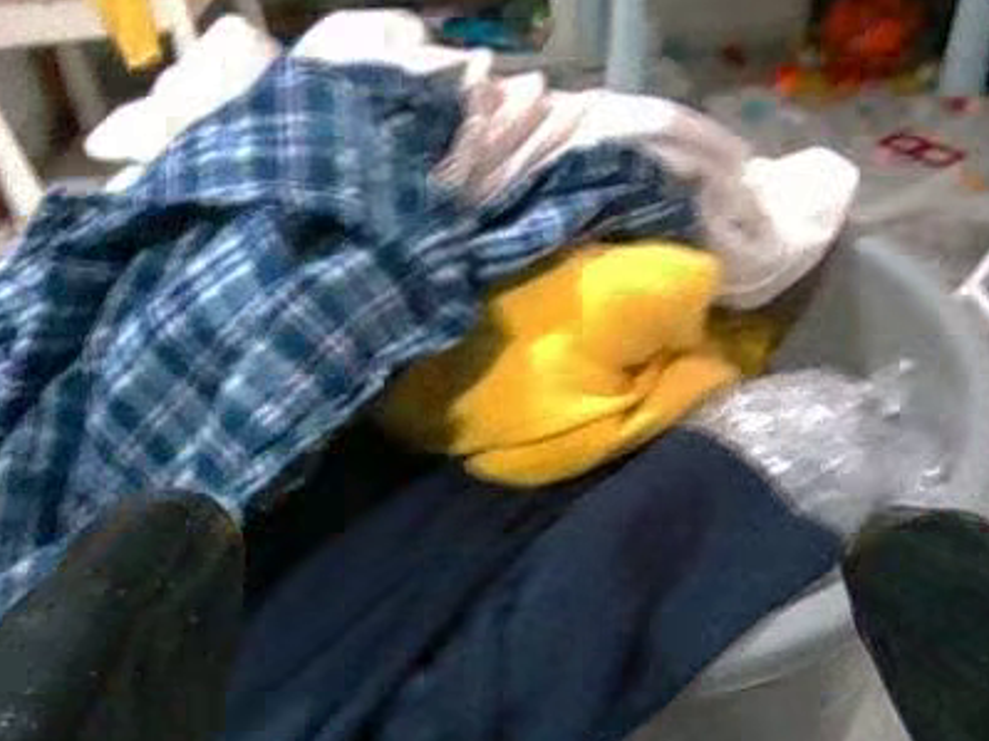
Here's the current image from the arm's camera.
the yellow garment breadth: 6.8 centimetres
the yellow garment depth estimate: 33.4 centimetres
the yellow garment longest dimension: 11.9 centimetres
